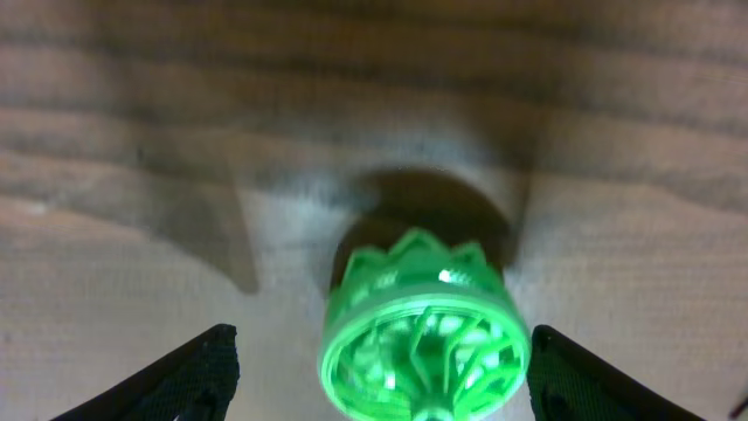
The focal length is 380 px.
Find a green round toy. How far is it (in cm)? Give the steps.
Position in the image: (424, 352)
Edges: (325, 325), (525, 325)
Span in pixels = 525 - 325 = 200 px
Physical span ~ 4.5 cm
Depth = focal length * physical span / span in pixels = 380 * 4.5 / 200 = 8.6 cm
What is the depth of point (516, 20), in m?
0.073
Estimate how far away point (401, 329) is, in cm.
8.3
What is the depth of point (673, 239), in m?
0.101
